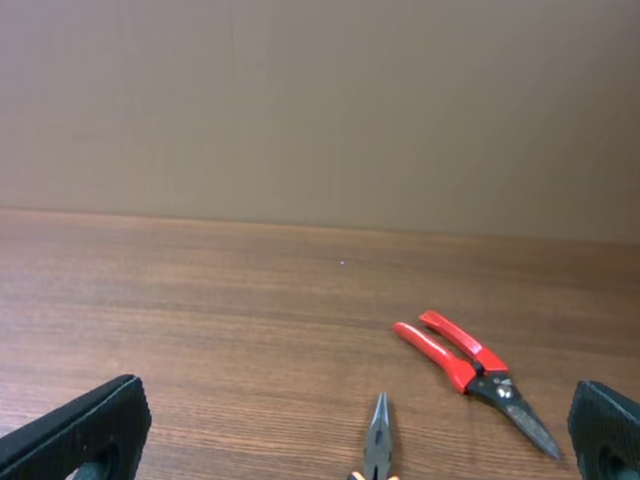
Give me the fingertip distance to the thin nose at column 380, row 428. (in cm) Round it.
23
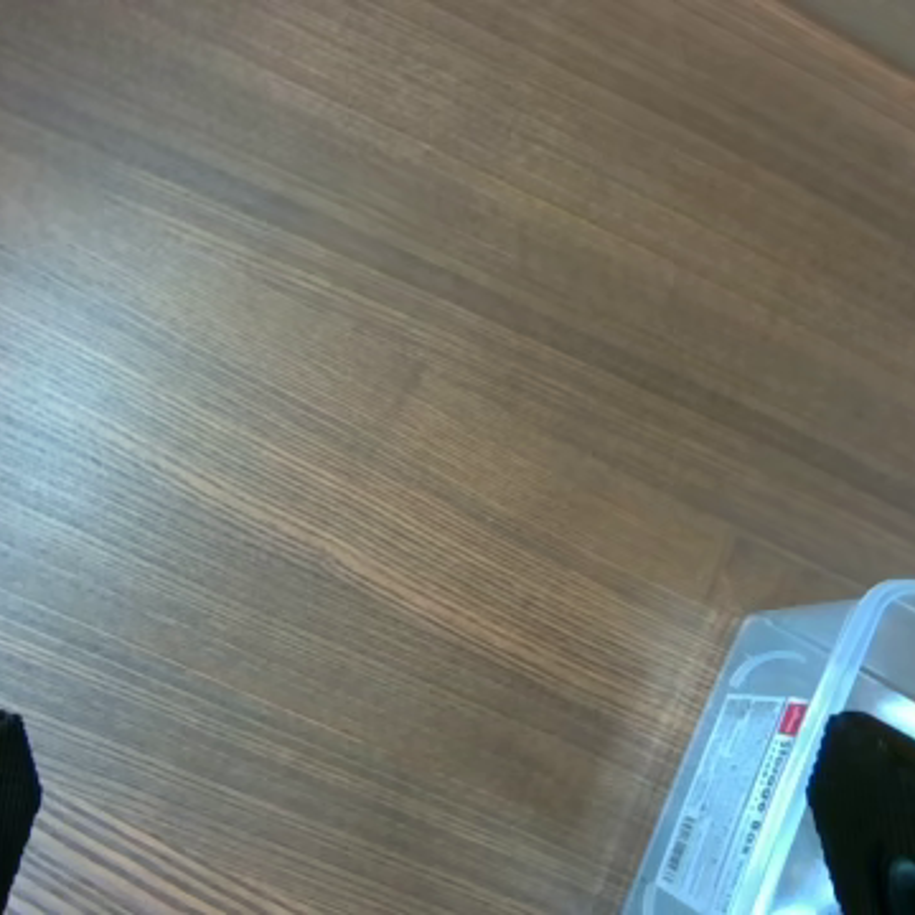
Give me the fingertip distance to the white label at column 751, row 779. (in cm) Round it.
24
